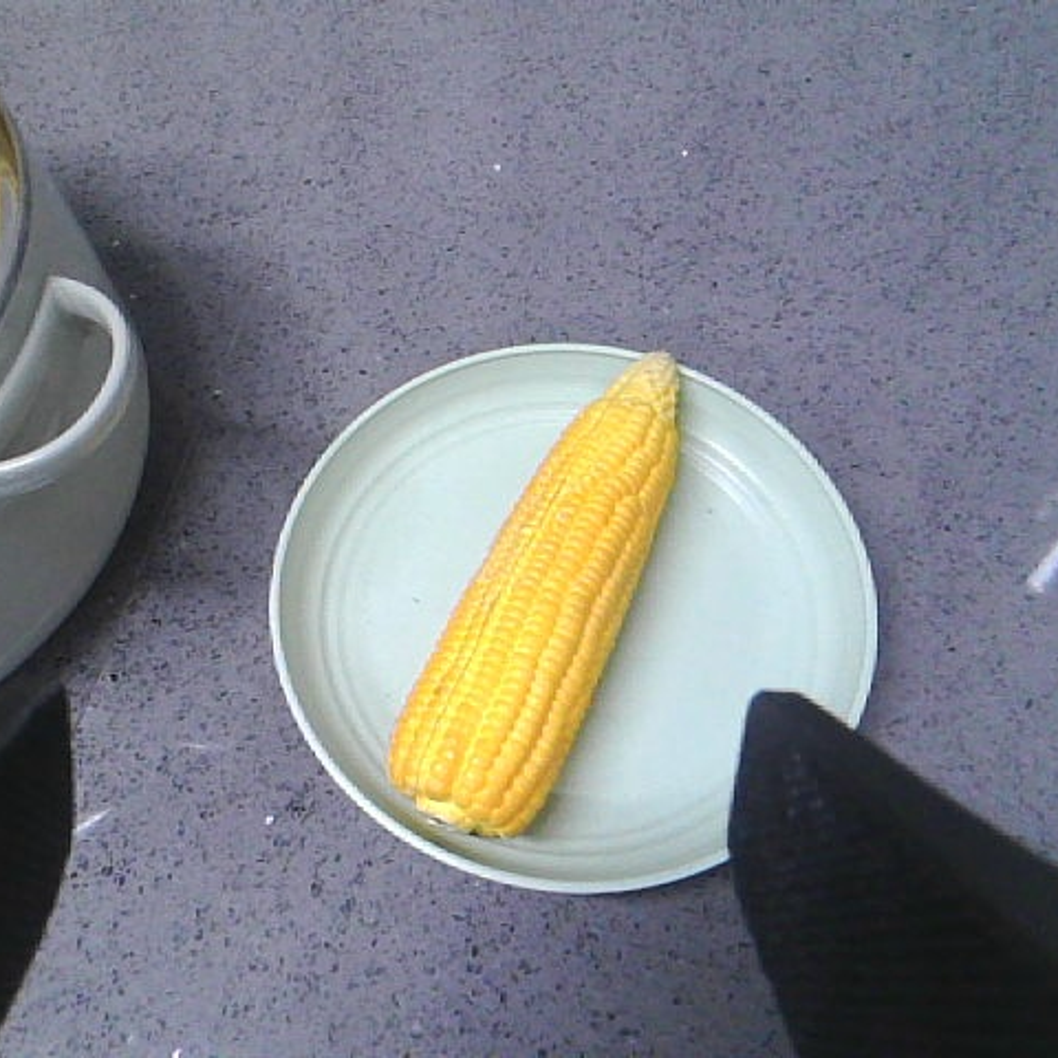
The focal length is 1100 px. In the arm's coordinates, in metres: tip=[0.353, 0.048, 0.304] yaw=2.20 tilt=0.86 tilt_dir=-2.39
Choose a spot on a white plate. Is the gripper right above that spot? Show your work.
White plate: at (757, 600)
Spot straight below the gripper: (502, 966)
Offset right in the picture ≈ 0.090 m
Offset up in the picture ≈ 0.113 m
Picture right, in the arm's axes = (cos(yaw), sin(yaw)) = (cos(2.20), sin(2.20)) = (-0.589, 0.808)
Picture up, in the arm's axes = (-sin(yaw), cos(yaw)) = (-0.808, -0.589)
Move = offset right * picture right + offset up * picture up = 0.090 * (-0.589, 0.808) + 0.113 * (-0.808, -0.589) = (-0.144, 0.006) m
New position = tip + move = (0.353, 0.048) + (-0.144, 0.006) = (0.209, 0.054) m
Distance to move = sqrt((-0.144)^2 + 0.006^2) = 0.144 m
Lined up (within 0.02 m)? 0.144 >= 0.02, so no
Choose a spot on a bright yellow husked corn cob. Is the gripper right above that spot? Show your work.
Bright yellow husked corn cob: at (497, 704)
Spot straight below the gripper: (502, 966)
Offset right in the picture ≈ 0.002 m
Offset up in the picture ≈ 0.066 m
Picture right, in the arm's axes = (cos(yaw), sin(yaw)) = (cos(2.20), sin(2.20)) = (-0.589, 0.808)
Picture up, in the arm's axes = (-sin(yaw), cos(yaw)) = (-0.808, -0.589)
Move = offset right * picture right + offset up * picture up = 0.002 * (-0.589, 0.808) + 0.066 * (-0.808, -0.589) = (-0.055, -0.037) m
New position = tip + move = (0.353, 0.048) + (-0.055, -0.037) = (0.298, 0.011) m
Distance to move = sqrt((-0.055)^2 + (-0.037)^2) = 0.066 m
Lined up (within 0.02 m)? 0.066 >= 0.02, so no
